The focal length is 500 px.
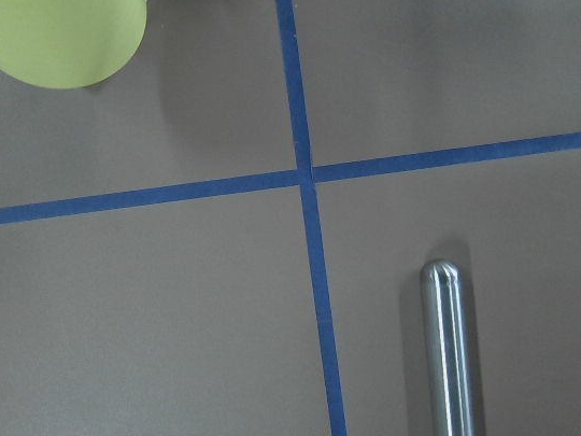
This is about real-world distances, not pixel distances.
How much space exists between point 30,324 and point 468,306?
27.9 centimetres

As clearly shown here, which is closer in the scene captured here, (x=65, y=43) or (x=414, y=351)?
(x=65, y=43)

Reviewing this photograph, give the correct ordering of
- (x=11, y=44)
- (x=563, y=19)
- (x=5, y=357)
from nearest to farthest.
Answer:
1. (x=11, y=44)
2. (x=563, y=19)
3. (x=5, y=357)

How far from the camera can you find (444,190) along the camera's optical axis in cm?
30.9

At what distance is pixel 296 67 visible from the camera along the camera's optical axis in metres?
0.303

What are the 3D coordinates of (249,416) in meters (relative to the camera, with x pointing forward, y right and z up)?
(0.324, -0.027, -0.129)

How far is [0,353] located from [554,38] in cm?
39.7

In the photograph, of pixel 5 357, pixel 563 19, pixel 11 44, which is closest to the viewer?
pixel 11 44

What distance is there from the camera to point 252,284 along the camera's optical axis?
316 millimetres

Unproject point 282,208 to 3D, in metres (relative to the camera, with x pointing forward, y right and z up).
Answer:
(0.311, -0.005, 0.006)

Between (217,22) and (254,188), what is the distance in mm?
102

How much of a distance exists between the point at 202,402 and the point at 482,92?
262 mm

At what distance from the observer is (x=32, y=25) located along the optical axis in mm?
175

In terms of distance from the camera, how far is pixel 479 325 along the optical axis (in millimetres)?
318

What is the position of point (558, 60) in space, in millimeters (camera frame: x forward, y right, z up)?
(301, 163, 95)

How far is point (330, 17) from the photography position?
300 millimetres

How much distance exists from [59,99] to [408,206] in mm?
222

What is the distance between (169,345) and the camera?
320mm

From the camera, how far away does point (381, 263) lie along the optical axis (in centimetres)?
31.4

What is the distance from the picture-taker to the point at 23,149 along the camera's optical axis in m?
0.309

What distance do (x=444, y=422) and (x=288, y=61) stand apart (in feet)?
0.804

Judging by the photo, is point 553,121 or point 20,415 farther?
point 20,415

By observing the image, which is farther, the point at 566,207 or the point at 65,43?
the point at 566,207
